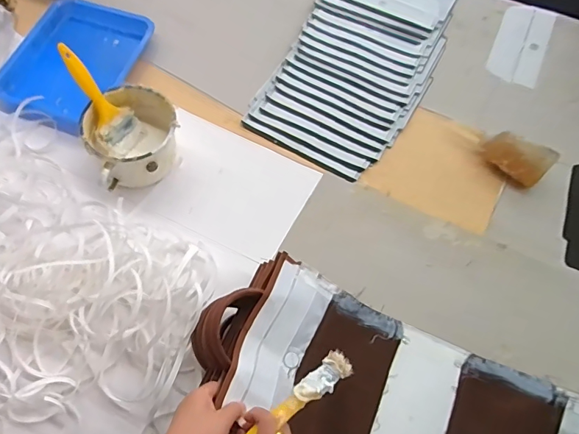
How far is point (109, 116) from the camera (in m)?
0.68
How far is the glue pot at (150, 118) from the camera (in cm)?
71.0
